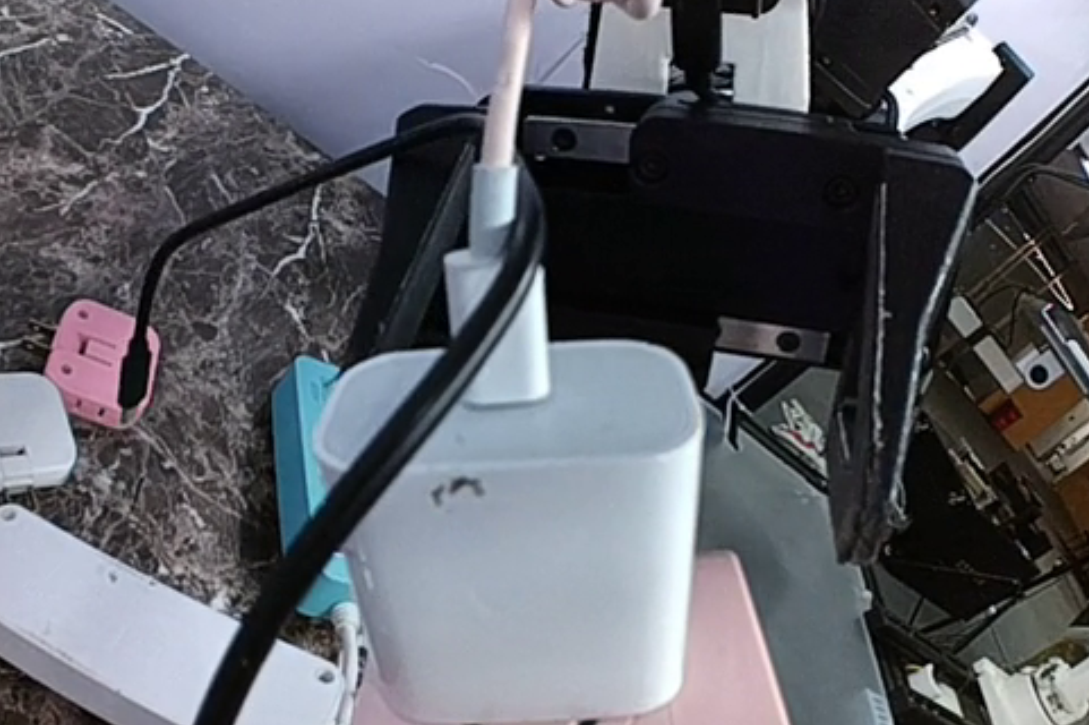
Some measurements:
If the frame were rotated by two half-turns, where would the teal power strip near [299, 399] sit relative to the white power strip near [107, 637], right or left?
Right.
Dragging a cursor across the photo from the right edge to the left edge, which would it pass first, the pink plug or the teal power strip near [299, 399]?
The teal power strip.
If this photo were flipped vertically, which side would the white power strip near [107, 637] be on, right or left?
Left.
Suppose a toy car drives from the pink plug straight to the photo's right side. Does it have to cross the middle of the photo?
Yes.
